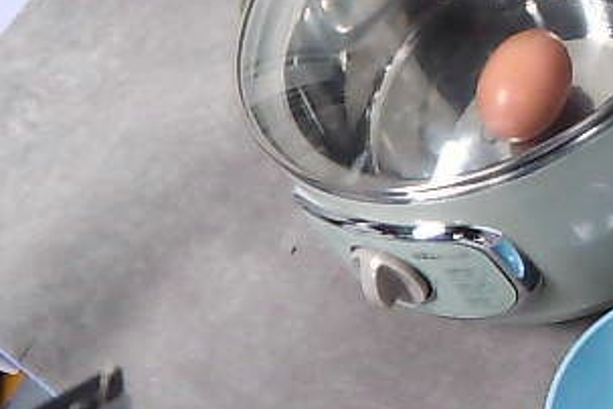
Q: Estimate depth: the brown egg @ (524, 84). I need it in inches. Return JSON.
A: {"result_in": 16.4}
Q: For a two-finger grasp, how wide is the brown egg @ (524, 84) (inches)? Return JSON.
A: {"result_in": 1.7}
